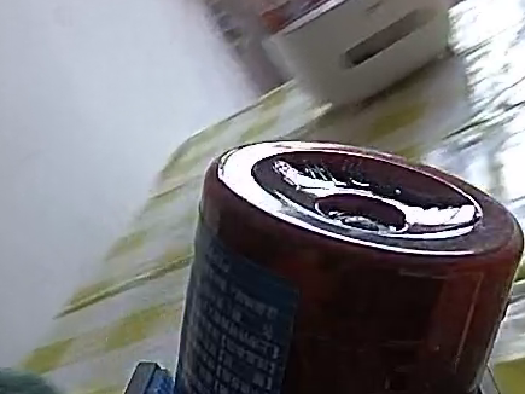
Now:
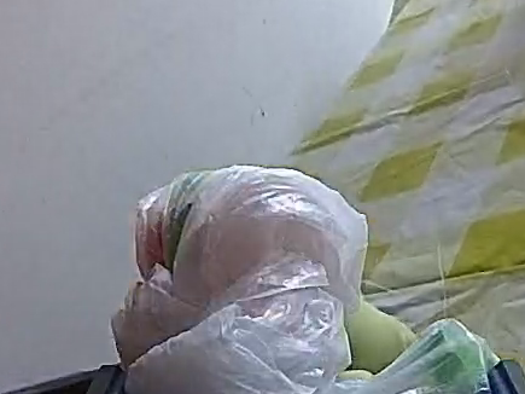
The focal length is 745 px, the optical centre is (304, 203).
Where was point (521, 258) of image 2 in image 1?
hidden
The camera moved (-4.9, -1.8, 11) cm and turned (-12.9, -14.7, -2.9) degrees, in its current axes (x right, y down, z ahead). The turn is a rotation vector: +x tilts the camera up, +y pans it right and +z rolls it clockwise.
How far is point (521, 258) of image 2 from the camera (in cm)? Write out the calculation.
In image 1: hidden, so can't triangulate
Depth ≈ 36.1 cm
